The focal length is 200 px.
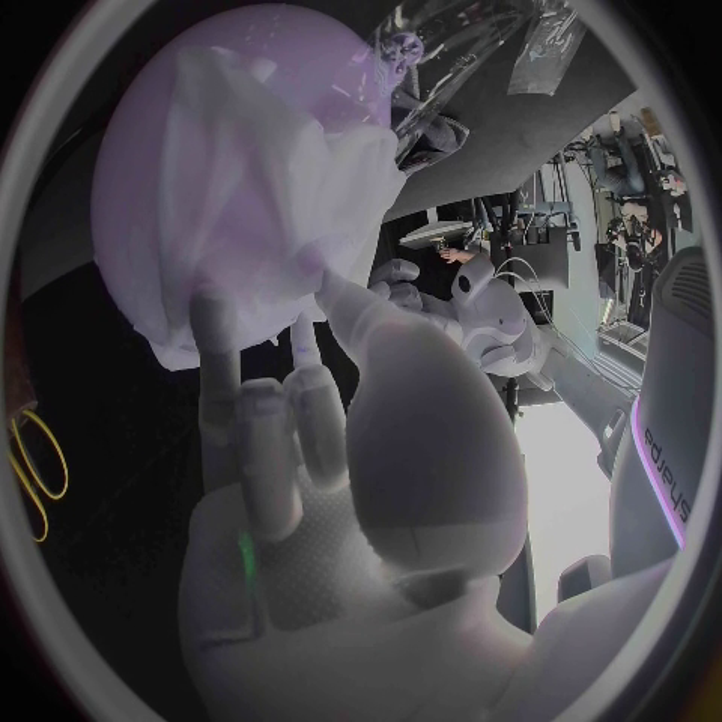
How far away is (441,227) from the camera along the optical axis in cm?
121.7

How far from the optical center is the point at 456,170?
293mm

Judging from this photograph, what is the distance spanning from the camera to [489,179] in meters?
0.325

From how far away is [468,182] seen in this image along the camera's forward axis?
0.348 m

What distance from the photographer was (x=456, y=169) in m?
0.288

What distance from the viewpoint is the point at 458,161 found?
10.23 inches

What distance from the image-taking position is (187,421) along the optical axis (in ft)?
1.434
